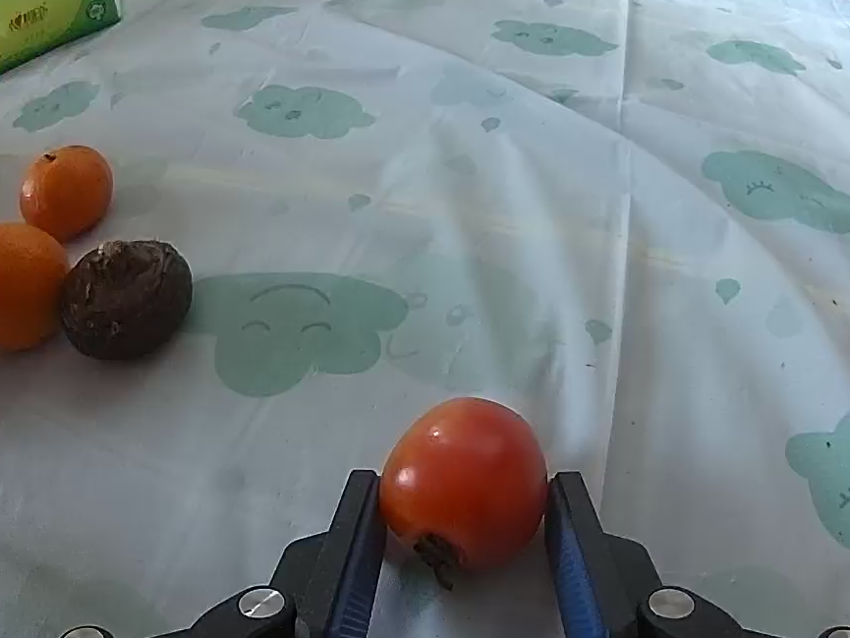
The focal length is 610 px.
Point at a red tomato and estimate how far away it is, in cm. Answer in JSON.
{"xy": [461, 493], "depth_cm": 10.2}
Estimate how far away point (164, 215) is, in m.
0.20
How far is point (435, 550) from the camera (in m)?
0.10
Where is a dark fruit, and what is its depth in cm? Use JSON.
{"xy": [128, 293], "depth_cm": 14.4}
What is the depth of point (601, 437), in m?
0.14
